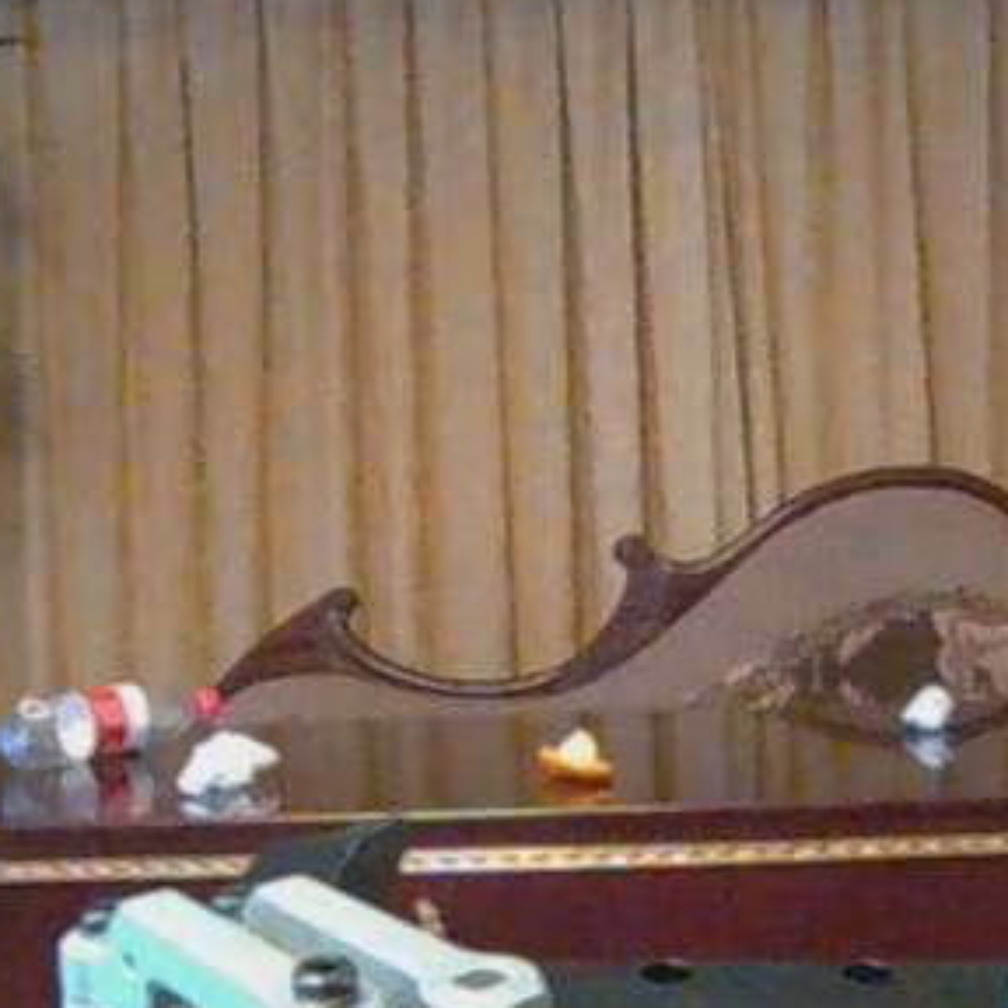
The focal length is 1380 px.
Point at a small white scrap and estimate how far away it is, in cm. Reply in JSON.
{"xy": [229, 761], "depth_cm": 107.1}
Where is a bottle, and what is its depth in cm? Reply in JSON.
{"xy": [117, 719], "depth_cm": 123.0}
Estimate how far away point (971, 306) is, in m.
3.11
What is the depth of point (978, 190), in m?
3.11
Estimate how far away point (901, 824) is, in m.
0.96
